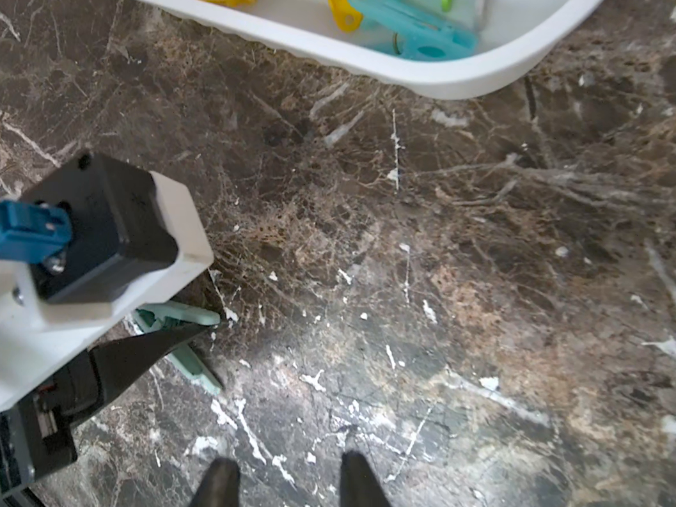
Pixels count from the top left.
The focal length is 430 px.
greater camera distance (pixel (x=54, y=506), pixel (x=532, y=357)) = pixel (x=54, y=506)
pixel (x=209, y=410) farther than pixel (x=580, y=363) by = 6 centimeters
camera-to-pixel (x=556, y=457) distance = 19 centimeters
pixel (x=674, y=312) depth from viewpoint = 17 centimeters
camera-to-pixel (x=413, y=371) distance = 20 centimeters
